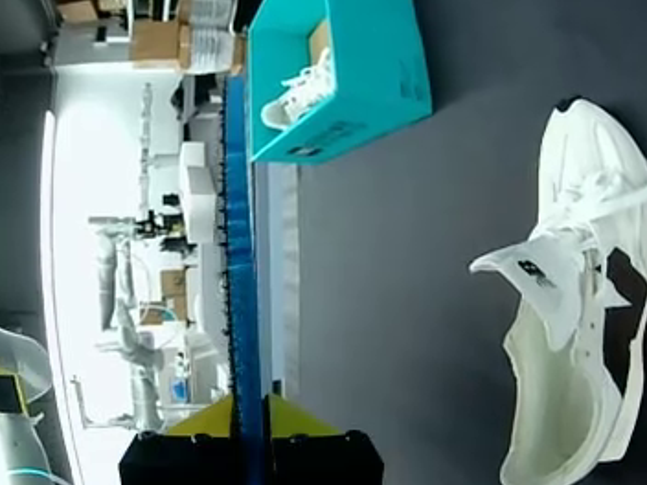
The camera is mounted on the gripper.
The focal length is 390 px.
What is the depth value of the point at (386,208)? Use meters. 0.568 m.
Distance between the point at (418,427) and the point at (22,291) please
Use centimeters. I'd say 491.2 cm.
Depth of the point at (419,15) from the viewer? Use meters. Roughly 0.448 m.
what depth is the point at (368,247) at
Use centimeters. It's about 61.5 cm away.
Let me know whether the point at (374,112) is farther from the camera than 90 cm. Nope
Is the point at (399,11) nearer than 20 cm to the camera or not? Nope
